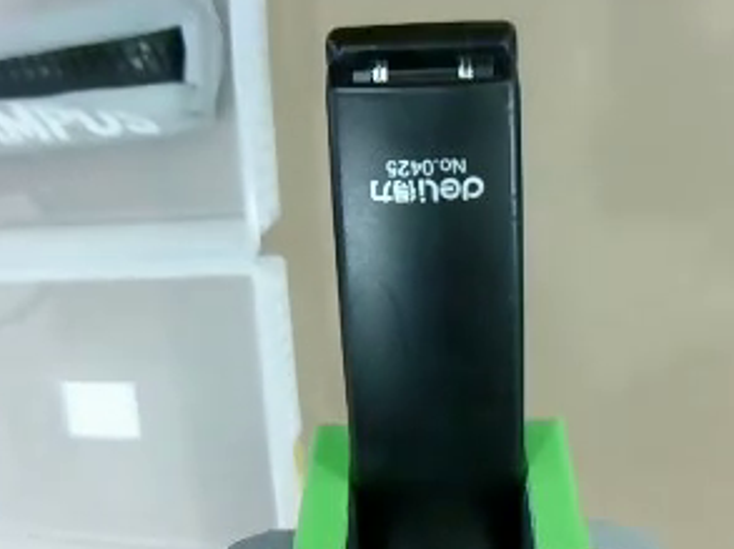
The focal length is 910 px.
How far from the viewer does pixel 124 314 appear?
0.54m

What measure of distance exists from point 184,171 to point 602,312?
0.24m

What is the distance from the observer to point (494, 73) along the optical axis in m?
0.12

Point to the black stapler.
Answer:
(422,334)

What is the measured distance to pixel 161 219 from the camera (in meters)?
0.52

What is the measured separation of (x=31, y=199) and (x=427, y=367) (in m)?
0.47

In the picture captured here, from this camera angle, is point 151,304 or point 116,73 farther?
point 151,304

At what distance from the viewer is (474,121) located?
11.5cm

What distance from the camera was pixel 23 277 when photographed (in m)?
0.46

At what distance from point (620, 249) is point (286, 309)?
0.18 metres

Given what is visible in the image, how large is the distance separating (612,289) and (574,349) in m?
0.04

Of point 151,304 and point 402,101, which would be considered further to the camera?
point 151,304

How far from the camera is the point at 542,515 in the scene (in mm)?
120

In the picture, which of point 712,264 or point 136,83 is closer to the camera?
point 136,83

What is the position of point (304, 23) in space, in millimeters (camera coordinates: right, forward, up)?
(-35, 479, 135)

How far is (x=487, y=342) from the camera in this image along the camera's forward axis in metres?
0.12

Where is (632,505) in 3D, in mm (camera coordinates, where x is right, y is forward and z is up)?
(151, 498, -134)

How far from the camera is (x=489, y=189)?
117 millimetres
